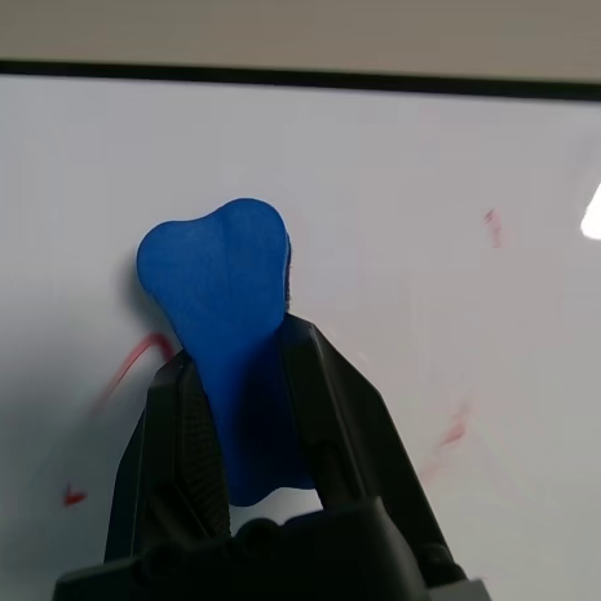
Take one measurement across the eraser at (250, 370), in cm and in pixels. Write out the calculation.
Actual span: about 7.3 cm
Edge pixels: (200, 217), (288, 486)
Apparent span = sqrt((288 - 200)^2 + (486 - 217)^2) = 283 px
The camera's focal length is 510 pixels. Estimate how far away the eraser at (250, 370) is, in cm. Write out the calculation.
Distance = focal length * actual span / apparent span = 510 * 7.3 / 283 = 13.2 cm
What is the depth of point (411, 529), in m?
0.074
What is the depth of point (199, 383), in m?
0.121
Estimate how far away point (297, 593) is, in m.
0.060
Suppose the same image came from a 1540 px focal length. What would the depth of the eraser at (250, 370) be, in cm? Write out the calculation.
Distance = focal length * actual span / apparent span = 1540 * 7.3 / 283 = 39.7 cm
